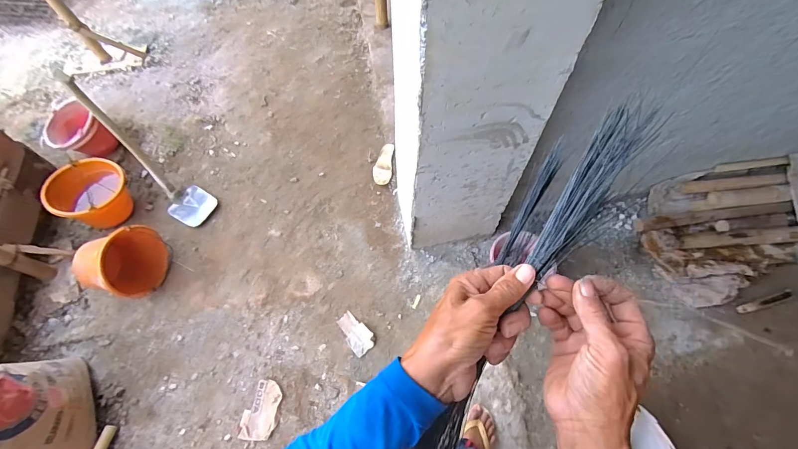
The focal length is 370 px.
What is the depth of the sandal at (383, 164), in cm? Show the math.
Opposite edges: (385, 144), (382, 185)
Physical size ≈ 19.7 cm
Size in pixels = √((385 − 382)² + (185 − 144)²) = 41 px
Depth = focal length × physical size ÷ size in pixels = 370 × 19.7 ÷ 41 = 177.8 cm
